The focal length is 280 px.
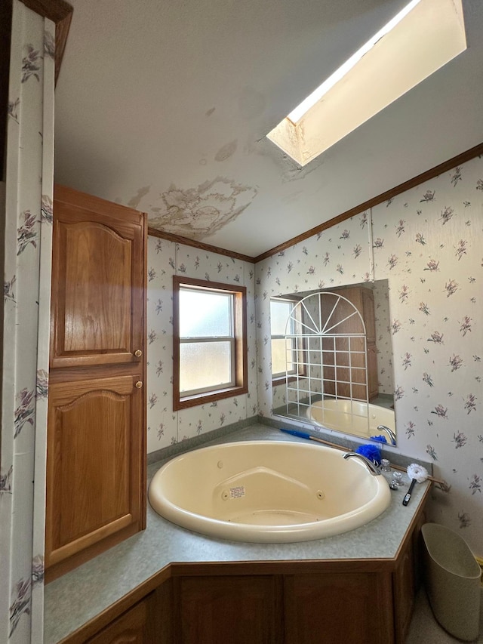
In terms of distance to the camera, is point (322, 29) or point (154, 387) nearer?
point (322, 29)

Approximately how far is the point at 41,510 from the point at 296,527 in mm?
976

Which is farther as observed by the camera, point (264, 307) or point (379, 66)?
point (264, 307)

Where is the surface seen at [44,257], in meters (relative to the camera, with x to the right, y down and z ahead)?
(-0.48, -0.16, 0.68)

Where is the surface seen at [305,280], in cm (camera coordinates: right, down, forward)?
(52, -34, 228)

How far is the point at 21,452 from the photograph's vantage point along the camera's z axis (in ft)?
2.12

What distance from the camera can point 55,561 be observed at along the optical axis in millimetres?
959

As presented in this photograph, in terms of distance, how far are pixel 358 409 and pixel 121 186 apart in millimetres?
2068

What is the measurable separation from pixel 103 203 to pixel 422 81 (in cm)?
135

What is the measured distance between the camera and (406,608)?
1.25 meters

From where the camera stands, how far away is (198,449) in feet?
6.50

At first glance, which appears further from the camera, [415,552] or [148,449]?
[148,449]

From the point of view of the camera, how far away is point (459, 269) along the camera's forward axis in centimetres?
158

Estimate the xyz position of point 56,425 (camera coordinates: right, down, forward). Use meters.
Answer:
(-0.64, 0.36, 0.97)

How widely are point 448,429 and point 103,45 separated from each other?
2.30 m

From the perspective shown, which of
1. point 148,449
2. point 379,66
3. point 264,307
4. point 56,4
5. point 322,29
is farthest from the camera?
point 264,307

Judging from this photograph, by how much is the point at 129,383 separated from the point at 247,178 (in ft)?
3.98

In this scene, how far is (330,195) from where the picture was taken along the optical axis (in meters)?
1.79

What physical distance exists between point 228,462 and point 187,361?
2.64 ft

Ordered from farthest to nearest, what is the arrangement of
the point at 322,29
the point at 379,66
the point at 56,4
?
the point at 379,66, the point at 322,29, the point at 56,4

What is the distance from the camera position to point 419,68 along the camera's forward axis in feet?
3.65

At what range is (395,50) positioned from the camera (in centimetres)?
118

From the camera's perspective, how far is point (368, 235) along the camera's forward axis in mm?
1929
